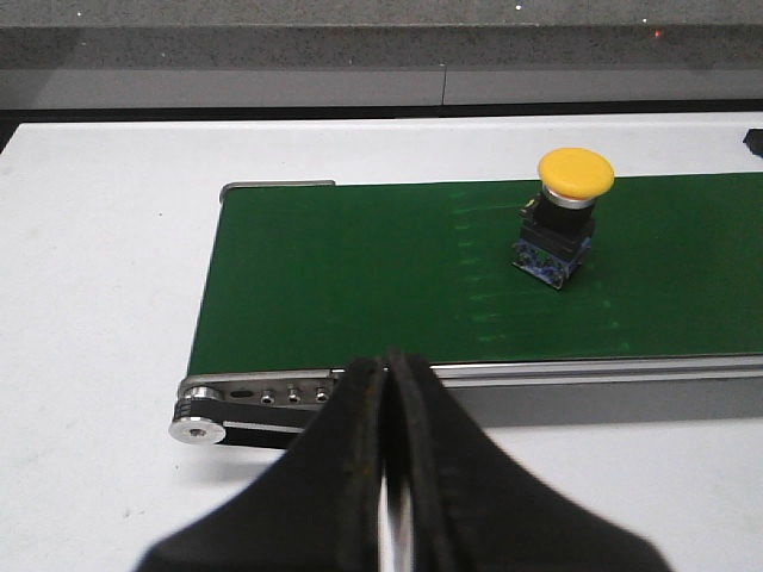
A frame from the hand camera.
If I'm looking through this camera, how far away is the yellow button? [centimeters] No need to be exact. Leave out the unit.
31
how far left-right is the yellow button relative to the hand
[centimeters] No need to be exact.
10 to the right
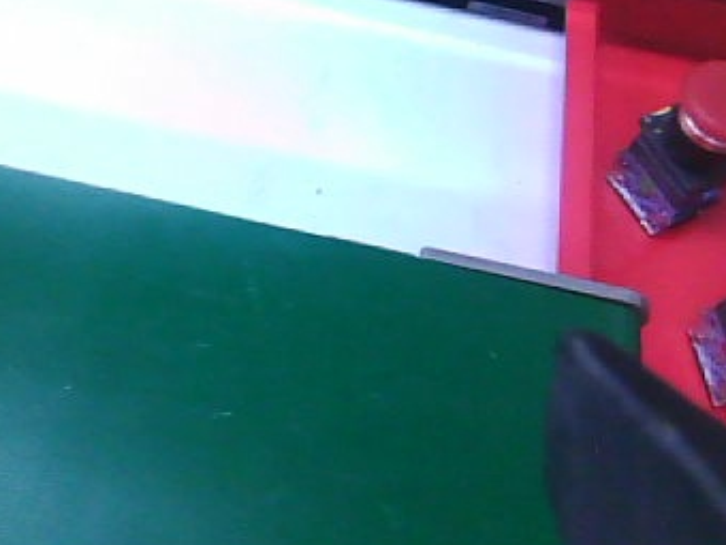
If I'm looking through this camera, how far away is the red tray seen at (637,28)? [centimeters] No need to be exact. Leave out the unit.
49
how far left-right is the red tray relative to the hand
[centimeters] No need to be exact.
19 to the right
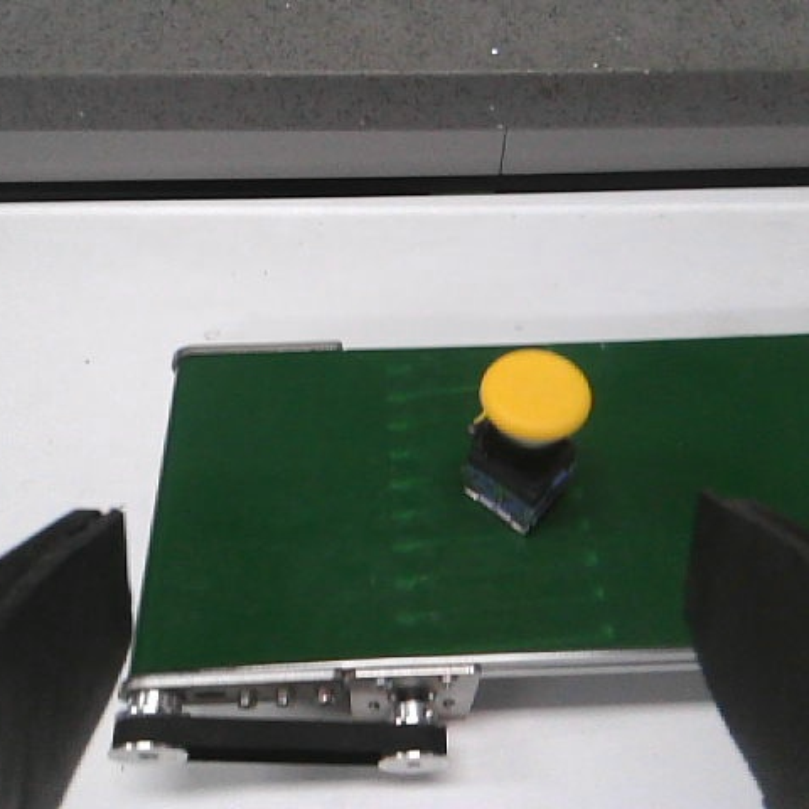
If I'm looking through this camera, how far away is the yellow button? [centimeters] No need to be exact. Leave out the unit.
30
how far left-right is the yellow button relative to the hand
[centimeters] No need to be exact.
5 to the right
